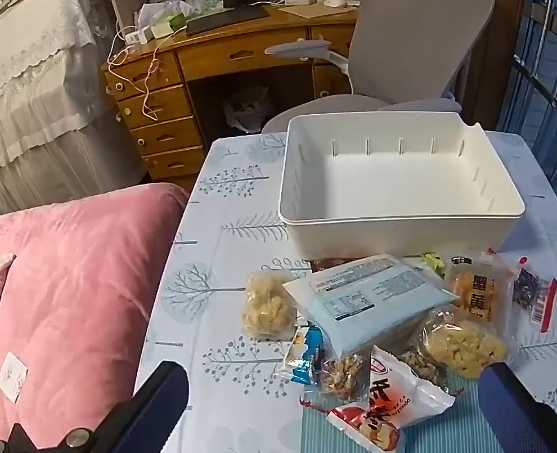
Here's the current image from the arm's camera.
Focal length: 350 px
<question>So how far away from us is the spot at pixel x=274, y=130 in this picture (millimetres)? Use a full sentence.</question>
<answer>As far as I can tell, the spot at pixel x=274, y=130 is 1068 millimeters from the camera.</answer>
<question>So how far away from us is the snack packets at x=377, y=324 in this picture (millimetres)? Use a full sentence.</question>
<answer>As far as I can tell, the snack packets at x=377, y=324 are 306 millimeters from the camera.</answer>
<question>So how far away from us is the empty white bin at x=398, y=224 in this picture (millimetres)? Use a full sentence.</question>
<answer>As far as I can tell, the empty white bin at x=398, y=224 is 391 millimeters from the camera.</answer>
<question>So how far away from us is the spot at pixel x=516, y=276 in this picture (millimetres)? Use a full sentence.</question>
<answer>As far as I can tell, the spot at pixel x=516, y=276 is 339 millimeters from the camera.</answer>
<question>So how far away from us is the spot at pixel x=234, y=422 in this picture (millimetres)? Use a full sentence.</question>
<answer>As far as I can tell, the spot at pixel x=234, y=422 is 343 millimeters from the camera.</answer>
